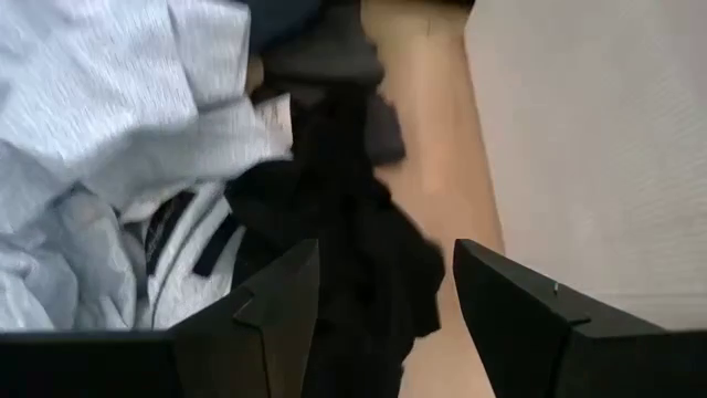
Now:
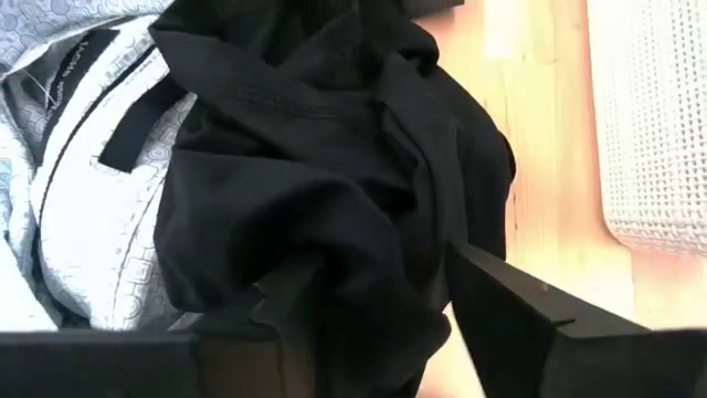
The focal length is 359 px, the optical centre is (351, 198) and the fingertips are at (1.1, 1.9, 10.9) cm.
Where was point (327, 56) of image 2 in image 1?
[321, 205]
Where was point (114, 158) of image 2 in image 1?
[200, 269]
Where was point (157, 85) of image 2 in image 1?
[223, 223]
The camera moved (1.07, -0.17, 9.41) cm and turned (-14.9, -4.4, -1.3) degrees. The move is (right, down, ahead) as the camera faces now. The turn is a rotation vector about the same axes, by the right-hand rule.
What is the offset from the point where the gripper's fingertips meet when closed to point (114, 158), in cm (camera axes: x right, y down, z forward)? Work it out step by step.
In image 1: (200, 269)
Lens distortion: small
With the camera's turn undone = (200, 269) rotated by (14.9, 4.4, 1.3) degrees = (233, 171)
Shift in x = 233 - 114 = 119 px
Pixels from centre = 233 - 351 = -118 px
Depth = (focal length * move right - pixels from centre * move ahead) / shift = (359 * 1.07 - (-118) * 9.41) / 119 = (384.13 - (-1110.38)) / 119 = 1494.51 / 119 = 12.6 cm
Right of the camera = (x - centre x) * depth / focal length = (114 - 351) * 12.6 / 359 = -8.3 cm
Down from the camera = (y - centre y) * depth / focal length = (158 - 198) * 12.6 / 359 = -1.4 cm
Offset = (right, down, depth) - fingertips = (-8.3, -1.4, 12.6) - (1.1, 1.9, 10.9) = (-9.4, -3.3, 1.7) cm
Between the fingers? no
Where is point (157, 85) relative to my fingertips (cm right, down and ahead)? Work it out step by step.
In image 1: (223, 223)
Lens distortion: small
With the camera's turn undone = (223, 223) rotated by (14.9, 4.4, 1.3) degrees = (252, 127)
Shift in x = 252 - 157 = 95 px
Pixels from centre = 252 - 351 = -99 px
Depth = (focal length * move right - pixels from centre * move ahead) / shift = (359 * 1.07 - (-99) * 9.41) / 95 = (384.13 - (-931.59)) / 95 = 1315.72 / 95 = 13.8 cm
Right of the camera = (x - centre x) * depth / focal length = (157 - 351) * 13.8 / 359 = -7.5 cm
Down from the camera = (y - centre y) * depth / focal length = (85 - 198) * 13.8 / 359 = -4.3 cm
Offset = (right, down, depth) - fingertips = (-7.5, -4.3, 13.8) - (1.1, 1.9, 10.9) = (-8.6, -6.2, 2.9) cm
Between the fingers? no
